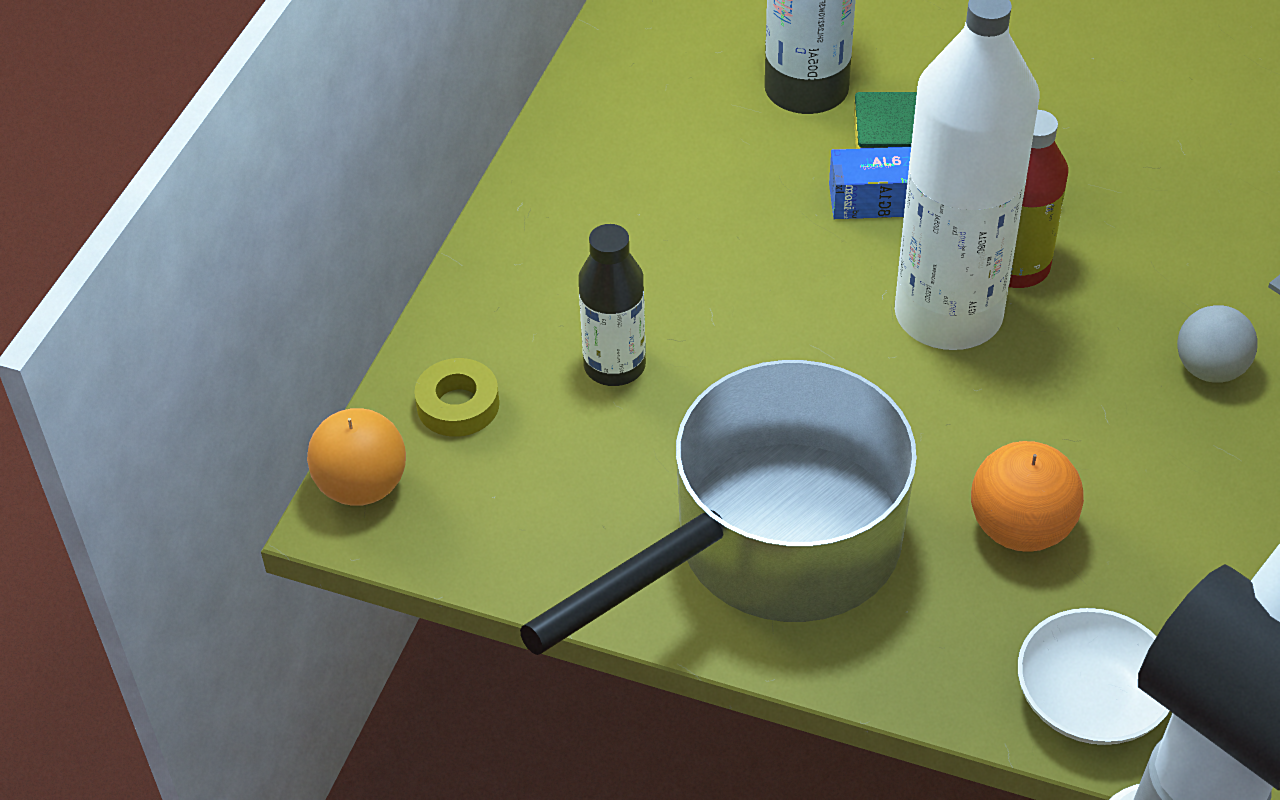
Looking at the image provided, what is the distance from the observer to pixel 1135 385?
1.639 meters

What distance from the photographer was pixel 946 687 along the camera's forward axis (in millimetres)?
1462

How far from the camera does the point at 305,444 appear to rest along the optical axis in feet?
6.531

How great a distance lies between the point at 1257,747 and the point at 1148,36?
1176mm

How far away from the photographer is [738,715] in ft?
7.726

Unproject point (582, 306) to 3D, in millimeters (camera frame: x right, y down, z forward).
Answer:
(-44, -72, 1599)

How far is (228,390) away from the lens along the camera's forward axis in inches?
70.77

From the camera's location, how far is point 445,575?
1.533 metres

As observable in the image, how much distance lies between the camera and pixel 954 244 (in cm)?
157.9

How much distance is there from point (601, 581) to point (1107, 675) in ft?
1.203

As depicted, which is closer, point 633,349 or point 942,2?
point 633,349

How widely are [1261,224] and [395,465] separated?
29.78 inches

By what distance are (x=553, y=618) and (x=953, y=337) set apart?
467 mm

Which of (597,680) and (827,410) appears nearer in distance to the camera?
(827,410)

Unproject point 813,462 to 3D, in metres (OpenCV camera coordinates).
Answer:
(0.132, 0.048, 1.590)

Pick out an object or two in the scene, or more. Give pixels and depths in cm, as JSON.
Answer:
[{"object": "bottle", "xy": [612, 309], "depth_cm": 158.3}]

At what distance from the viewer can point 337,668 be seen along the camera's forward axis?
2.228m

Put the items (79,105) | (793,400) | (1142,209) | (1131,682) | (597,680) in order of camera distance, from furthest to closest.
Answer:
1. (79,105)
2. (597,680)
3. (1142,209)
4. (793,400)
5. (1131,682)
